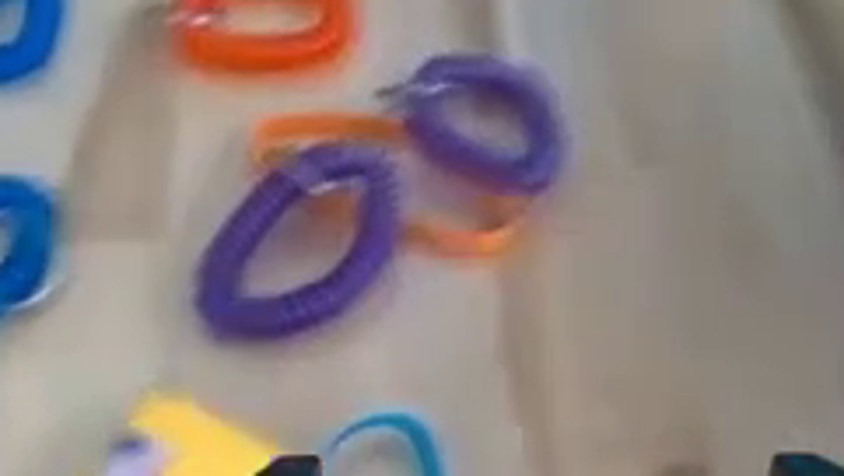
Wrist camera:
The longest visible dimension of the purple coil at (x=246, y=316) is 6.0 centimeters.
The camera is separated from the purple coil at (x=246, y=316) by 26.7 centimeters.
